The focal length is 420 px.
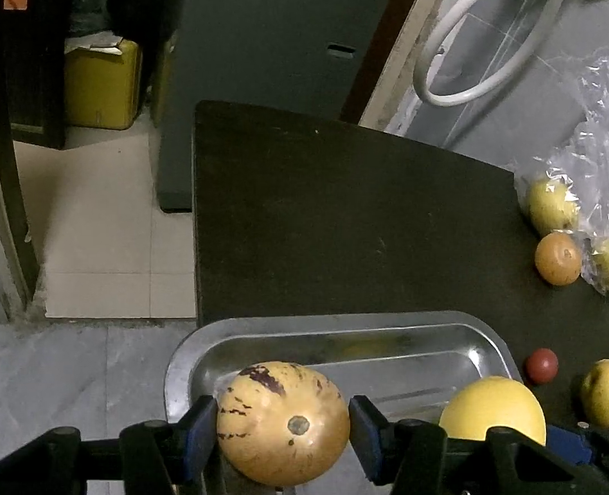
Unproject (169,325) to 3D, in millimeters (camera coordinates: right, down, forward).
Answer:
(-344, 194, 1015)

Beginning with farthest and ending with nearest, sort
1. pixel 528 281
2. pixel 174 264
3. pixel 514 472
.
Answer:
pixel 174 264, pixel 528 281, pixel 514 472

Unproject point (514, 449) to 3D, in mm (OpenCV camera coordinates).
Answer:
(51, 46, 82)

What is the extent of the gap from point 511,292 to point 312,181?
0.182 m

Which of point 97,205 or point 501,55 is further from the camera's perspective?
point 97,205

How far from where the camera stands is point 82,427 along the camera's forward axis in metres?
0.766

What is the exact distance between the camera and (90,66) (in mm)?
1211

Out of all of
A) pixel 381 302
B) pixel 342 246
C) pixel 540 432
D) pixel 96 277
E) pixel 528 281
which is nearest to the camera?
pixel 540 432

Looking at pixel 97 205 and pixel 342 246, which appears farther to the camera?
pixel 97 205

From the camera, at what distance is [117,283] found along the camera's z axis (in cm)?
103.5

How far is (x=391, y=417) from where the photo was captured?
19.9 centimetres

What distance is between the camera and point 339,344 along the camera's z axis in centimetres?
20.9

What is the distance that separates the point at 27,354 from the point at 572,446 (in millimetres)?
1056

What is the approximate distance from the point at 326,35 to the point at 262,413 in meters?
1.001

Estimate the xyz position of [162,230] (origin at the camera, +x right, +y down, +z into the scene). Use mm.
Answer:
(-421, -57, 1202)

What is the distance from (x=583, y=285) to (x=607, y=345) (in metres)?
0.074

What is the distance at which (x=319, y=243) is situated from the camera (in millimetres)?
269

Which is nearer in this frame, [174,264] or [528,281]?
[528,281]

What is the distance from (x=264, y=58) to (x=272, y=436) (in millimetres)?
985

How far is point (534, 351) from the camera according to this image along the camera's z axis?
249 mm

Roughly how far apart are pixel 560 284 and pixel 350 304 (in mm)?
224

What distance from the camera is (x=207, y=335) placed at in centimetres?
18.2

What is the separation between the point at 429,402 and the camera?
21.1 cm
